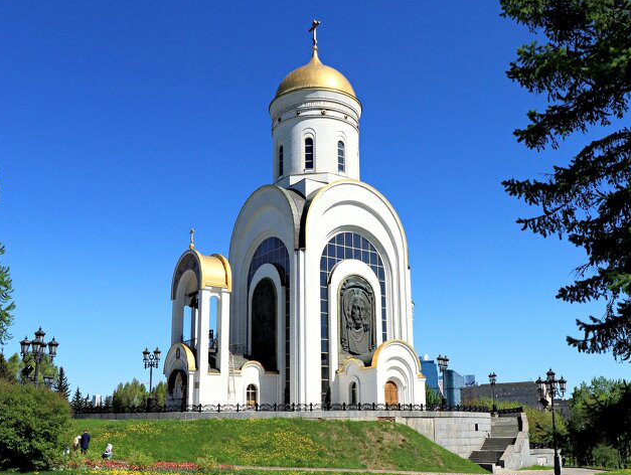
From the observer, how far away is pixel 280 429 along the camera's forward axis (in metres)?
30.2

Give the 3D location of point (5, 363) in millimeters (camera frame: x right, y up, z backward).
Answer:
(-25267, -10348, -52069)

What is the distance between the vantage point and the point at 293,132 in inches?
1789

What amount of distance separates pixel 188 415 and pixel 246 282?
12483 millimetres

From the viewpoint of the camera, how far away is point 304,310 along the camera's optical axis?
37.3 m

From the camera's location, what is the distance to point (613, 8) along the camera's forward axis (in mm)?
9614

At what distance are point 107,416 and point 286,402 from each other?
10372mm

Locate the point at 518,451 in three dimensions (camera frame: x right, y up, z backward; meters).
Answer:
(11.13, -11.71, -34.30)

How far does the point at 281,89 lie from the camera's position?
1848 inches

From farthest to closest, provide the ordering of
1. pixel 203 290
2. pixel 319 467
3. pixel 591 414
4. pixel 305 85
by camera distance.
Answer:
pixel 305 85, pixel 203 290, pixel 319 467, pixel 591 414

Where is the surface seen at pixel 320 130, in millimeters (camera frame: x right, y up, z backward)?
(361, 7290, -44999)

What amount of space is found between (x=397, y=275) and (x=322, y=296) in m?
6.18

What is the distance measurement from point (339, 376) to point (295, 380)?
112 inches

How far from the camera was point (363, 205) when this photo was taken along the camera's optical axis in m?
42.4

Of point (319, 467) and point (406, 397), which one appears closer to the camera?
point (319, 467)

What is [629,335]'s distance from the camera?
372 inches

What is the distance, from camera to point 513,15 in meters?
10.3

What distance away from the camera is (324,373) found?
1512 inches

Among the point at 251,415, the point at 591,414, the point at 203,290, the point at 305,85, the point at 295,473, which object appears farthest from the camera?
the point at 305,85

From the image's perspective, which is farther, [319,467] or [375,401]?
[375,401]

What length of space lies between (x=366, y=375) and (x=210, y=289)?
1081cm

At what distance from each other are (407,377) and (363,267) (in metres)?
7.53

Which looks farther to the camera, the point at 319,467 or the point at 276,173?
the point at 276,173
